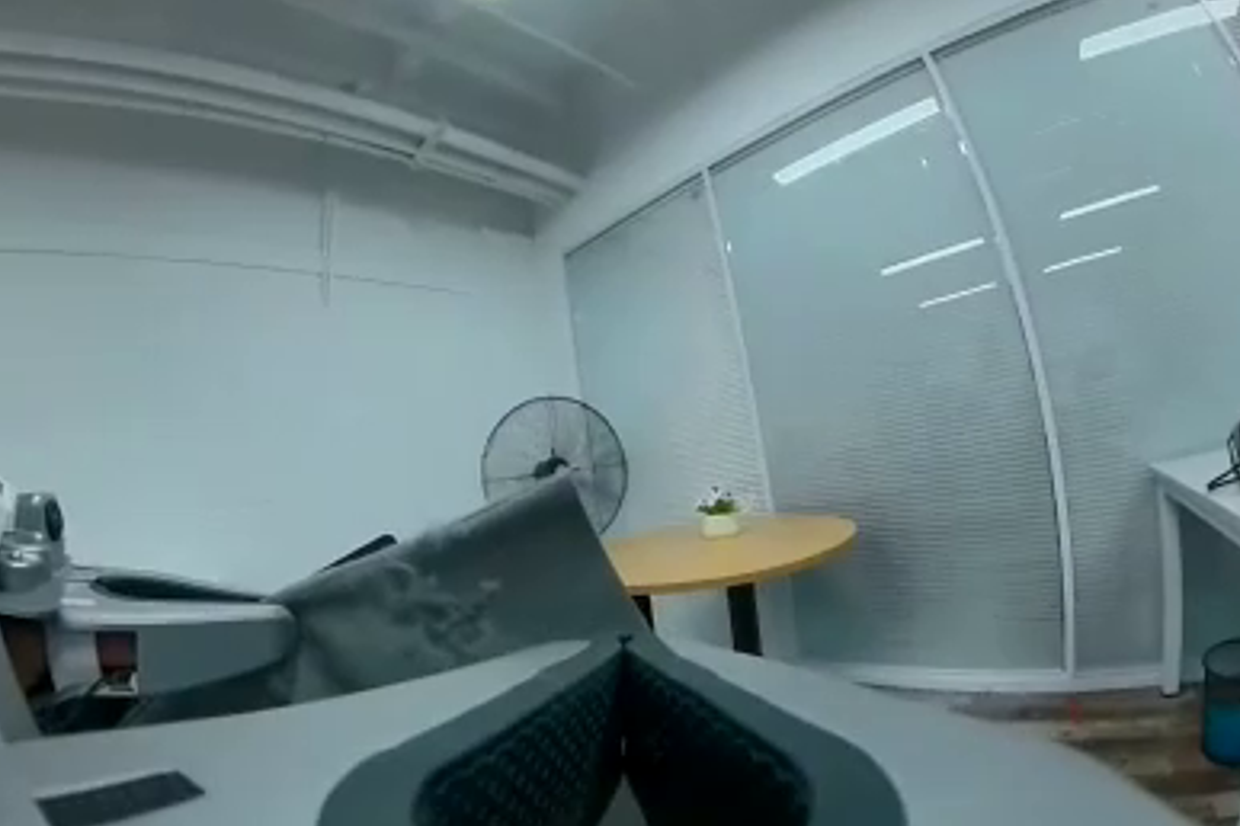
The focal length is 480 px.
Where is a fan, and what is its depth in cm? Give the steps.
Pixel: (539, 440)
Opposite edges: (490, 439), (626, 475)
Size in the image = √((626 - 490)² + (475 - 439)²) = 141 px
Real size ≈ 73.0 cm
Depth = focal length × real size / size in the image = 480 × 73.0 / 141 = 248.5 cm
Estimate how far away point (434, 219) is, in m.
2.656
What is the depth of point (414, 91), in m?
2.483
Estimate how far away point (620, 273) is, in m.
2.645
